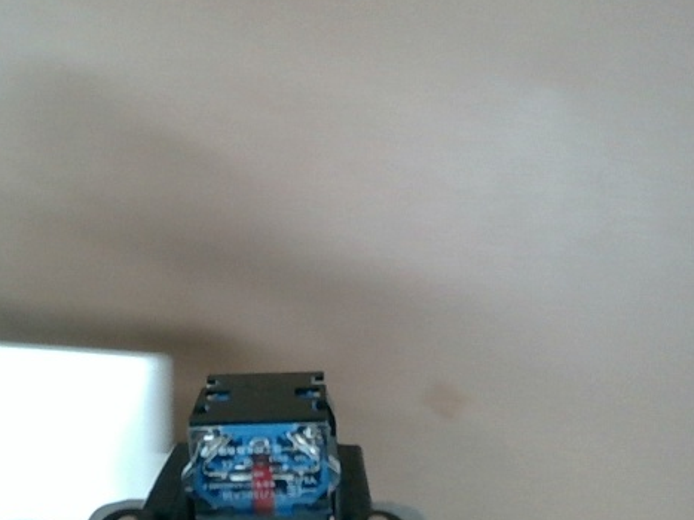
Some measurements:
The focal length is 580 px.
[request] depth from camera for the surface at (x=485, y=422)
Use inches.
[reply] Around 18.2 inches.
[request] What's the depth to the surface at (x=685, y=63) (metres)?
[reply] Around 0.425 metres.
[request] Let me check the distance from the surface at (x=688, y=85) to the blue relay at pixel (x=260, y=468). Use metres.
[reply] Around 0.431 metres.
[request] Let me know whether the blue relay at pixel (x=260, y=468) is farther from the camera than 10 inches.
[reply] No.
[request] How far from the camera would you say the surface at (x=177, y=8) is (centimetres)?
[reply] Around 46.6 centimetres.
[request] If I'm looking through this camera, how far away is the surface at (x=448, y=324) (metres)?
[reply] Around 0.460 metres.
